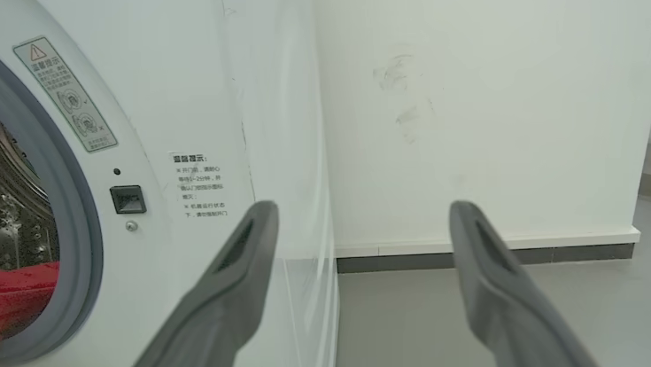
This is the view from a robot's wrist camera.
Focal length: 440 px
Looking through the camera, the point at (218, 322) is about 3 inches away.
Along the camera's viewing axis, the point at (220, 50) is 11 inches out.
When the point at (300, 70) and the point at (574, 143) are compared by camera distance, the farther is the point at (574, 143).
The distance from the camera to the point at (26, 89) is 12 inches.
